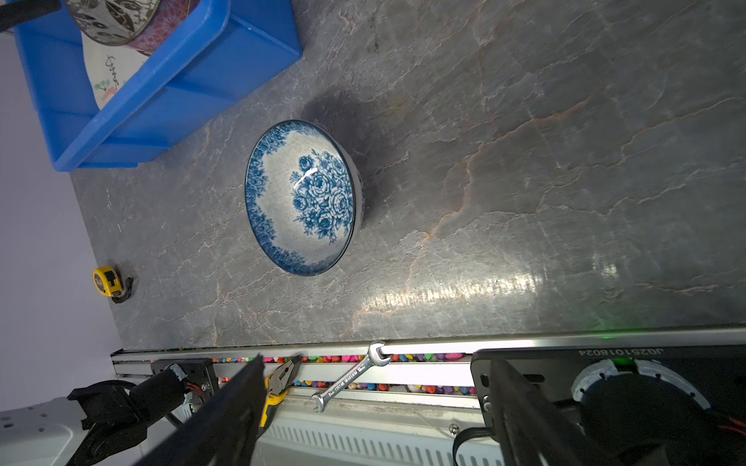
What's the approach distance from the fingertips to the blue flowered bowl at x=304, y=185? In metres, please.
Estimated 0.188 metres.
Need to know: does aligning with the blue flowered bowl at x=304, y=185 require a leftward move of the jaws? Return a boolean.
true
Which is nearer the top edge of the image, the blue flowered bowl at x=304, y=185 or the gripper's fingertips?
The blue flowered bowl at x=304, y=185 is closer to the top edge than the gripper's fingertips.
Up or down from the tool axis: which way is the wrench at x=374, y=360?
You'd move down.
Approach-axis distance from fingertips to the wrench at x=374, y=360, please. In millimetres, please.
About 119 millimetres, forward only.
